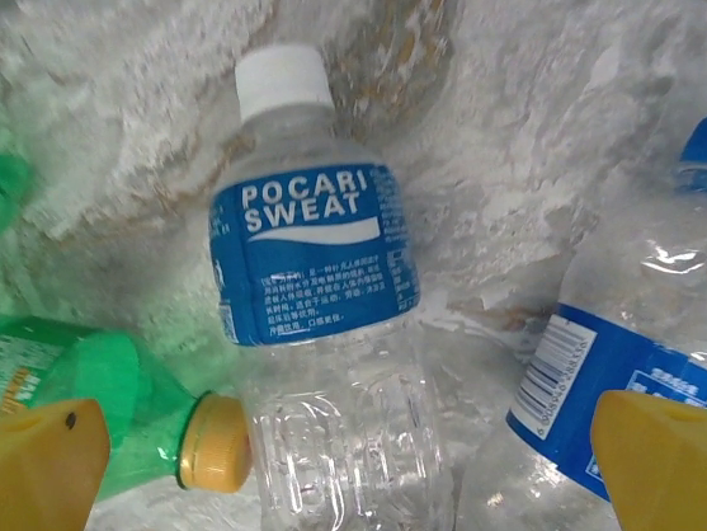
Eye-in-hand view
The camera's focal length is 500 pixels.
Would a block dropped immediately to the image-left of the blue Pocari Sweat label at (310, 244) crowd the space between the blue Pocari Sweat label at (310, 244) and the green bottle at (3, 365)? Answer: yes
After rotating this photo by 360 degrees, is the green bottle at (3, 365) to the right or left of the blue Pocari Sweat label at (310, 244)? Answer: left
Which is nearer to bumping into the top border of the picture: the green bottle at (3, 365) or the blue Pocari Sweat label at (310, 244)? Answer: the blue Pocari Sweat label
